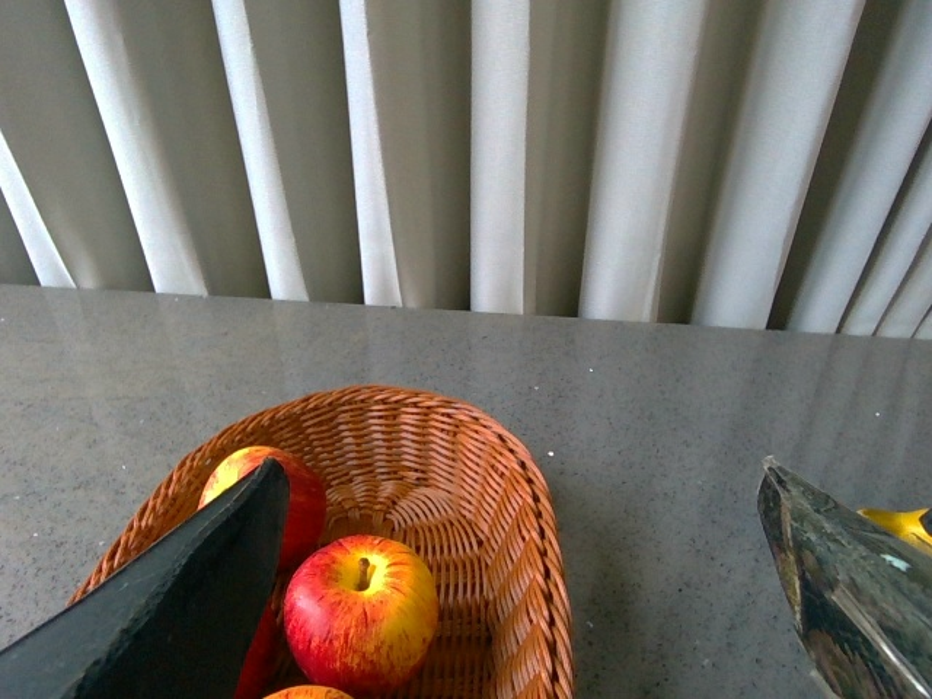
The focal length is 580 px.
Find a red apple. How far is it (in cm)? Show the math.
Position in the image: (360, 600)
Endpoints: (287, 588), (432, 637)
Size in pixels = √((432 - 287)² + (637 - 588)²) = 153 px
Real size ≈ 7.1 cm
Depth = focal length × real size / size in pixels = 580 × 7.1 / 153 = 26.9 cm
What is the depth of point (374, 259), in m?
0.666
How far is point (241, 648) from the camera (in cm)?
8.5
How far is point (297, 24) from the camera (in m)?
0.557
